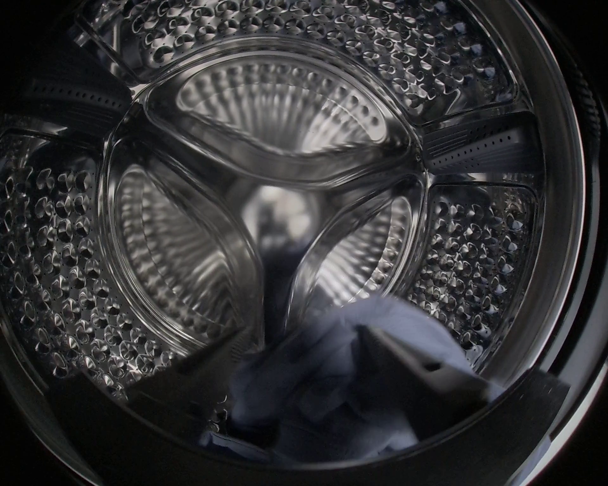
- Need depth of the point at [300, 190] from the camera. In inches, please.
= 7.0
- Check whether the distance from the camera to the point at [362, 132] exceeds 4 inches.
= yes
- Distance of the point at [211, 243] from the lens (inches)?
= 7.1
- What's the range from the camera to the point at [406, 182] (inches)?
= 8.6
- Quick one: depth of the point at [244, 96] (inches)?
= 5.5
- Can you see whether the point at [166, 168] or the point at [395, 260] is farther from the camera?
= point at [395, 260]
